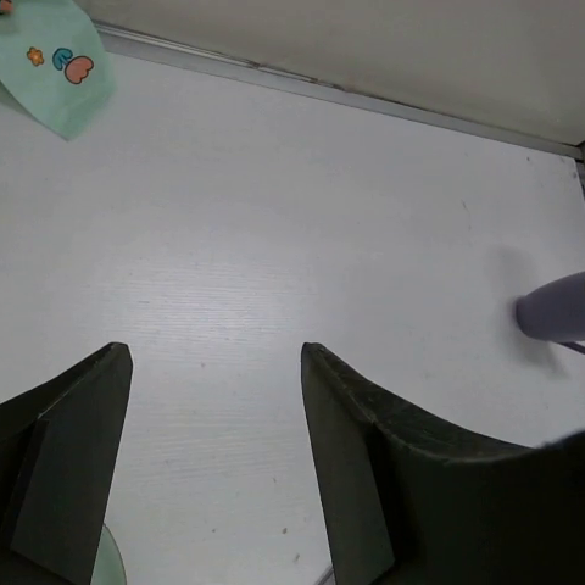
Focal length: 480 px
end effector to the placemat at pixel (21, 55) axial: 0.380 m
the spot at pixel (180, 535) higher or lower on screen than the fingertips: lower
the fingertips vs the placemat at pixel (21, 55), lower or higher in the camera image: lower
